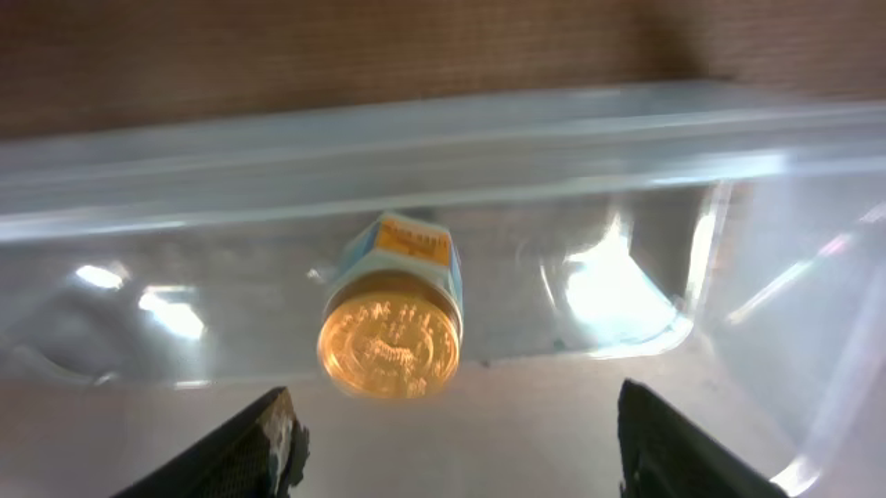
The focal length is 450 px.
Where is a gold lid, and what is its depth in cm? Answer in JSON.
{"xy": [389, 346], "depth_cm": 12.3}
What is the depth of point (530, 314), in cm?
18.9
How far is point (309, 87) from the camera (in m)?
0.15
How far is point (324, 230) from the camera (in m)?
0.17
